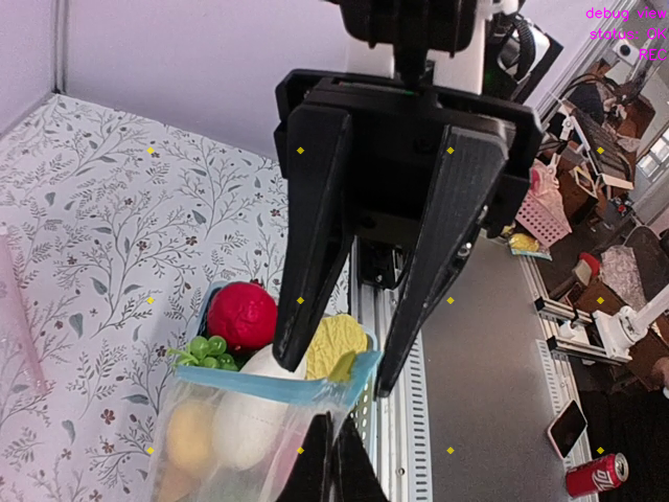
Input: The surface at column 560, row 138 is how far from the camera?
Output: 679 millimetres
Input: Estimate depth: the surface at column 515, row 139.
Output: 117 millimetres
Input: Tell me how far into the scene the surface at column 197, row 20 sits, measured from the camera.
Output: 547 millimetres
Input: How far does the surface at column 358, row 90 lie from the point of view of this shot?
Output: 118 millimetres
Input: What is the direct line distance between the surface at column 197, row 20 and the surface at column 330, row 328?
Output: 597 millimetres
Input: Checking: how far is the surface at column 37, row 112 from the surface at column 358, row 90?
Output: 763 millimetres
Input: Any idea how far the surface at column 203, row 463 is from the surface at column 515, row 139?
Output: 299 millimetres
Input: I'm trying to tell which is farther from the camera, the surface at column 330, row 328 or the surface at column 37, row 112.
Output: The surface at column 37, row 112
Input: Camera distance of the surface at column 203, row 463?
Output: 237 millimetres
